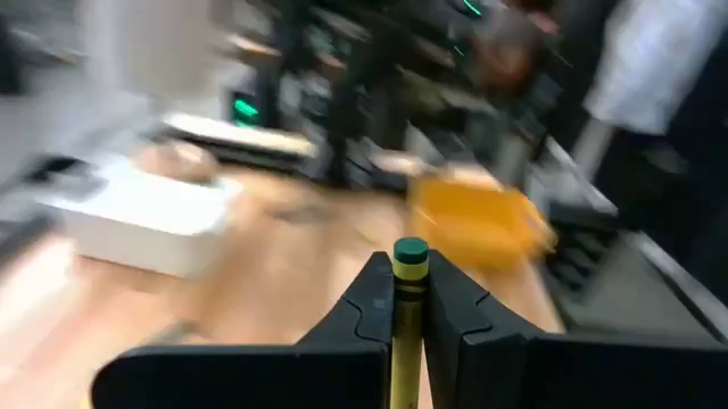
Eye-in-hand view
Find the distance between the clamped crayon located at (406, 330) and the camera. Give it in inches.
Answer:
3.4 inches
Who's farther from the camera here, the spot at (390, 75) or the spot at (217, 55)?
Answer:
the spot at (217, 55)
Does the spot at (437, 298) or the spot at (542, 391) sit farther from the camera?
Answer:
the spot at (437, 298)
Say which is nearer to the lens: the spot at (248, 106) or the spot at (43, 235).
Answer:
the spot at (43, 235)
Give me the direct distance from the clamped crayon located at (406, 330) to the spot at (43, 235). Give it in inches.
Answer:
23.8 inches
How far away from the viewer does the spot at (552, 206) sit (inches)?
Answer:
30.0 inches
In the actual world, the spot at (552, 206) is how far from the spot at (217, 55) (inches)?
Answer:
27.1 inches
